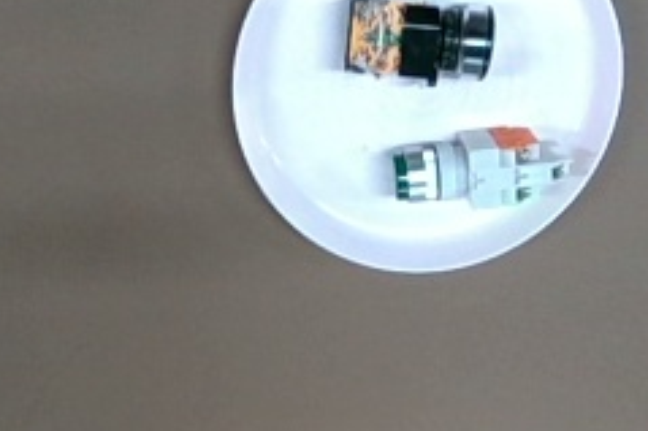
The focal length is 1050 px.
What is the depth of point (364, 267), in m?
0.55
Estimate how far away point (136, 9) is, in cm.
49.7
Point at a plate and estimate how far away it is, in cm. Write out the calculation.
Position in the image: (324, 128)
Edge pixels: (234, 78), (622, 78)
Size in the image = 622 - 234 = 388 px
Real size ~ 18.4 cm
Depth = focal length * real size / size in the image = 1050 * 18.4 / 388 = 49.8 cm
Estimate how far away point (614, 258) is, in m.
0.54
